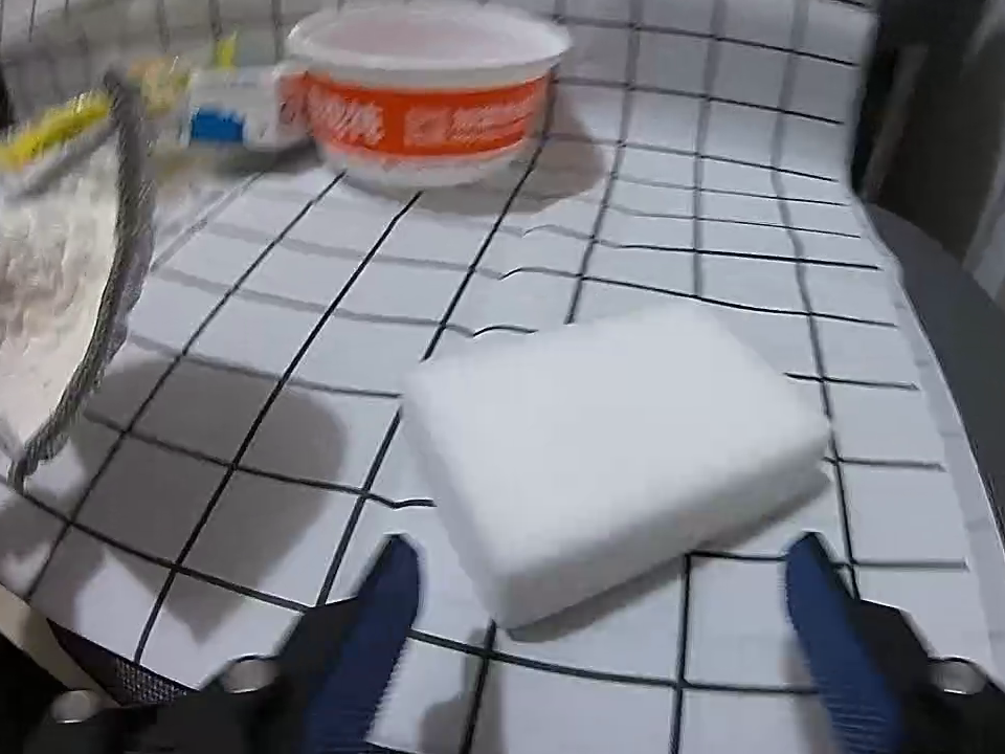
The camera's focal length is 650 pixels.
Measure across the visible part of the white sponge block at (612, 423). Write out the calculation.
Physical span ~ 6.9 cm
Endpoints: (569, 326), (671, 556)
Span in the image = sqrt((671 - 569)**2 + (556 - 326)**2) = 252 px
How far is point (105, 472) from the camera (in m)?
0.162
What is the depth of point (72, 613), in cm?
13.0
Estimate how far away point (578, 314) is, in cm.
24.1
